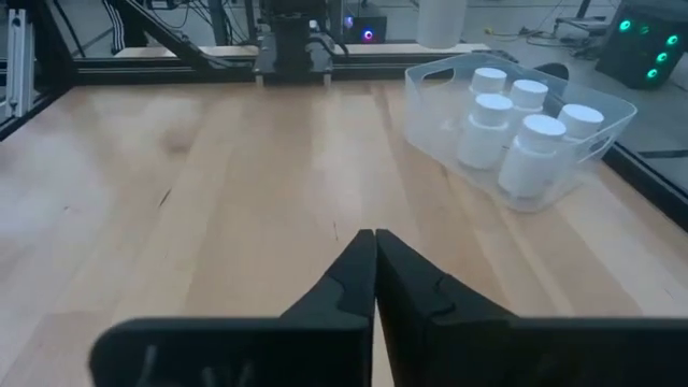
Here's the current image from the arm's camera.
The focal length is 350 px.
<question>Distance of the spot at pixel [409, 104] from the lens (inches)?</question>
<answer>Somewhere near 16.0 inches.</answer>
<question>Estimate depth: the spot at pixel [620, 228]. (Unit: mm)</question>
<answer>Maybe 319 millimetres.</answer>
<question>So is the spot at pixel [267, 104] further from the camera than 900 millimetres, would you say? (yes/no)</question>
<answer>No</answer>
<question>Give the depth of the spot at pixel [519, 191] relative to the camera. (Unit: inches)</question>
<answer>It's 13.3 inches away.</answer>
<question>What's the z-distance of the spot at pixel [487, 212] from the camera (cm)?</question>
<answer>Looks like 33.4 centimetres.</answer>
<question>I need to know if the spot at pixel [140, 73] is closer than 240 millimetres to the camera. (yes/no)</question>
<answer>No</answer>
